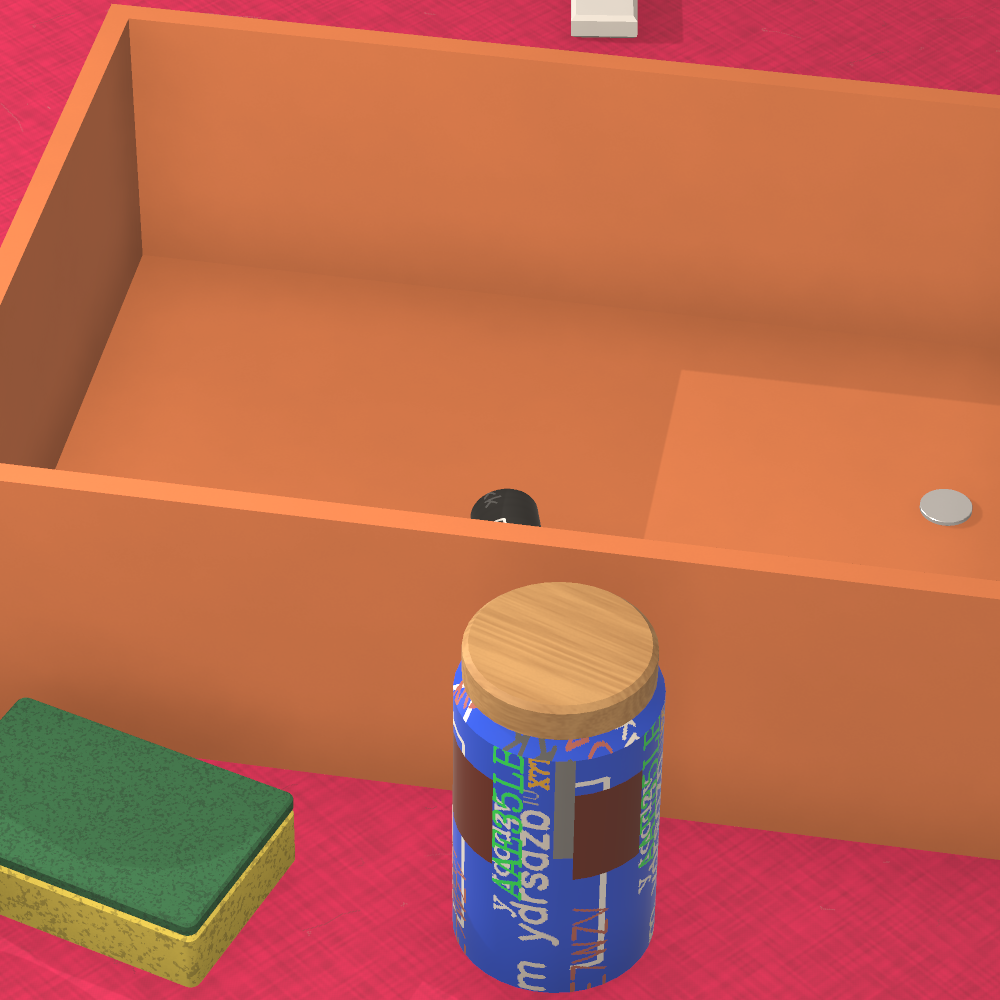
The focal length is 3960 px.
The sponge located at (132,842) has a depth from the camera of 4 ft.
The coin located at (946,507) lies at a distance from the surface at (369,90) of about 1 ft.
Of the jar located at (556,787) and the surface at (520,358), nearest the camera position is the jar located at (556,787).
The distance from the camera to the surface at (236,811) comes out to 4 ft.
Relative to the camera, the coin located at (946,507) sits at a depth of 5 ft.
